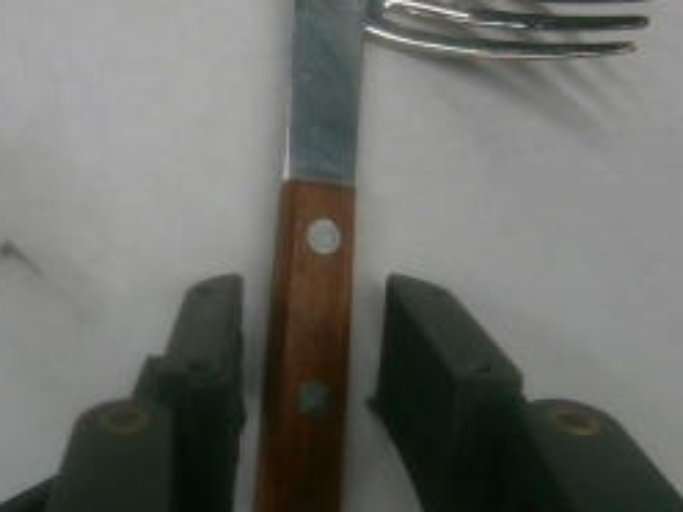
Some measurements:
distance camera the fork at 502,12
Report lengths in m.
0.119 metres
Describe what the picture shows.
A knife with a brown riveted handle lies on a pale surface between two dark gripper fingers, with part of a metal fork at the top right.
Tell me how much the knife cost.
Can't tell from the photo.
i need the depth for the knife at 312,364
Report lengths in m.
0.087 metres
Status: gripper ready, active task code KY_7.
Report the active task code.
KY_7
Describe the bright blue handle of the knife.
The knife's handle is brown, not bright blue.
